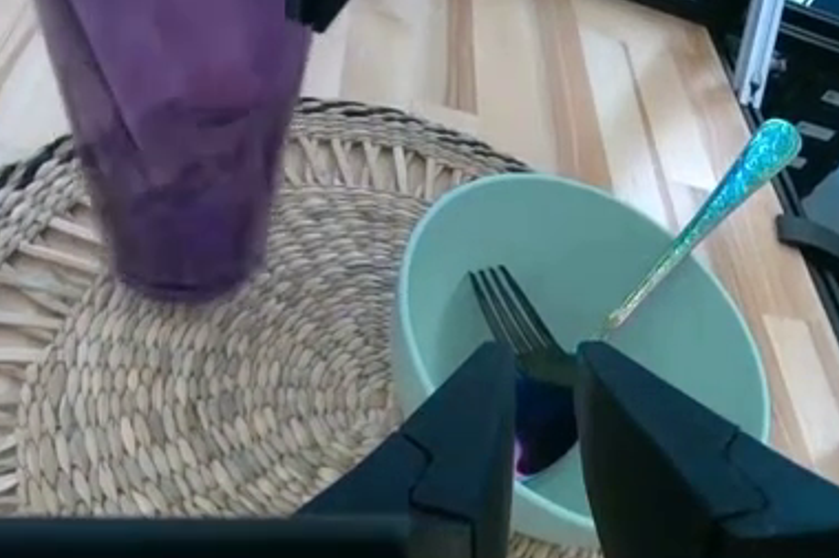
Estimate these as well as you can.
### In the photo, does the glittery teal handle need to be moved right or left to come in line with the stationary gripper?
left

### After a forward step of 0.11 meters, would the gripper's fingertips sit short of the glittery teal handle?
Yes

